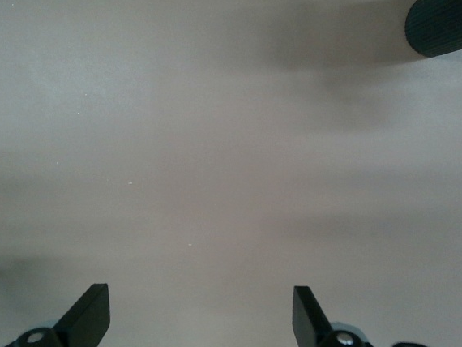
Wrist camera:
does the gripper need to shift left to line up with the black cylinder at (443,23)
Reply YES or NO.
NO
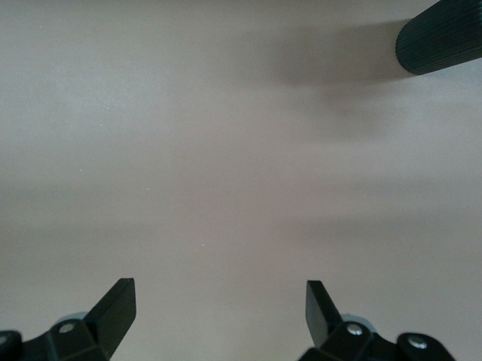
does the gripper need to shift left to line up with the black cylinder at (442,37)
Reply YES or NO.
NO
